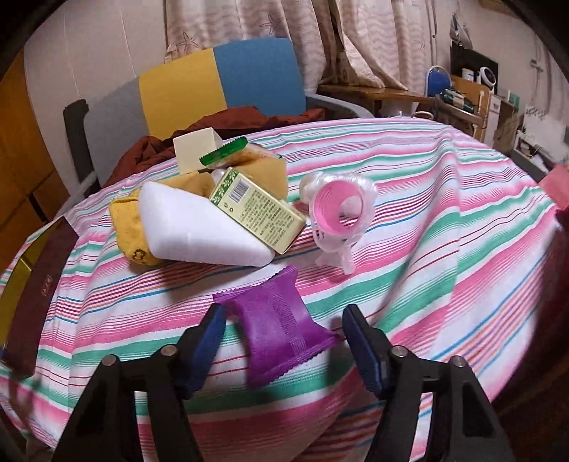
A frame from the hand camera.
From the green printed box at 259,210 to the cream box at 193,149 it is 146mm.
Relative to the camera, the green printed box at 259,210 sits at a depth of 152mm.
Along the camera's viewing axis, the cream box at 193,149 is 225mm out.
Measured from the camera, the farther of the spot at 108,277 and the white sponge at 199,227 is the spot at 108,277.
The estimated depth of the spot at 245,394 from the camera is 103mm.
Looking at the spot at 369,311 and the purple packet at 280,323, what sits nearer the lens is the purple packet at 280,323.
distance from the purple packet at 280,323 to the spot at 161,89 is roughly 1078mm
